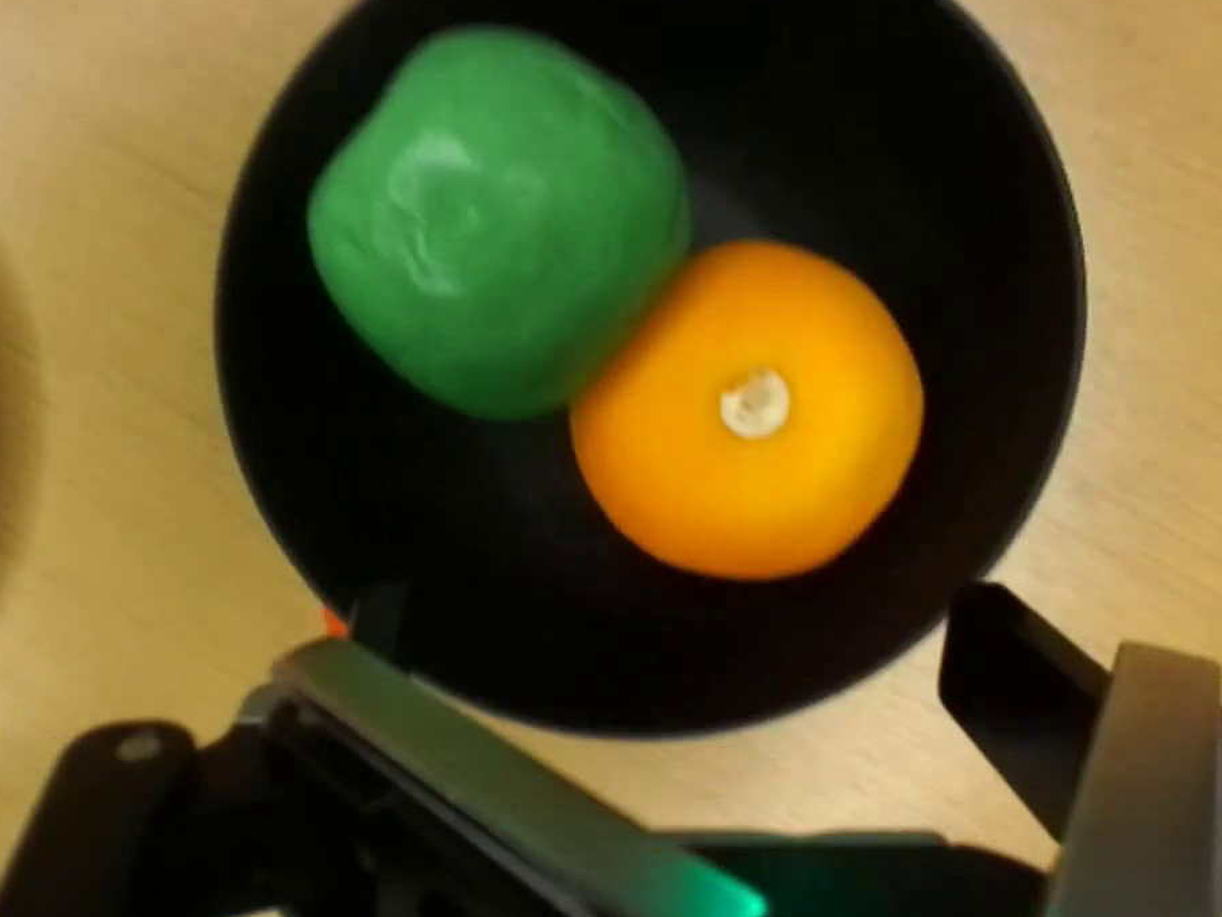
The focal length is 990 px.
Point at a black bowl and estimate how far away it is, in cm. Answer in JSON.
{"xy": [435, 524], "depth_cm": 25.9}
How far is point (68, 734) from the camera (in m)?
0.303
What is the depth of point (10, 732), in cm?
30.6
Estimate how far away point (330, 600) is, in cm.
21.4
